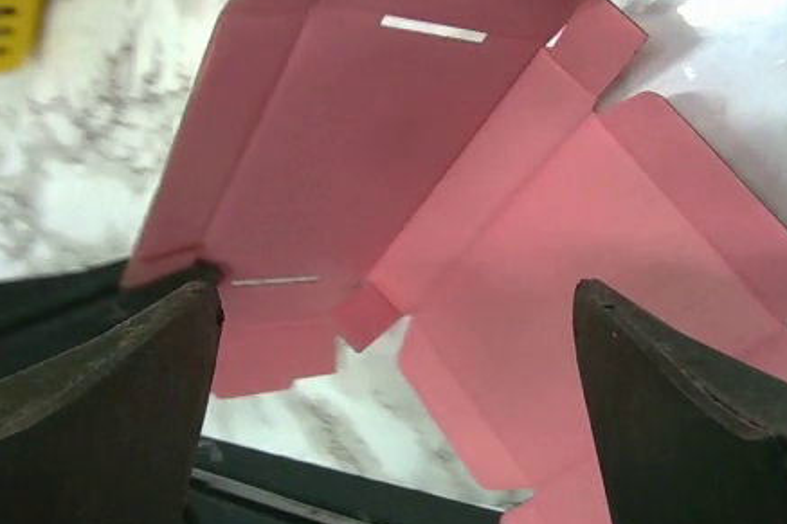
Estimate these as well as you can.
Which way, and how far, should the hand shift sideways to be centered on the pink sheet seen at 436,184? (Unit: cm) right by 1.2 cm
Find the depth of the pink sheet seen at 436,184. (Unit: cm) 25.3 cm
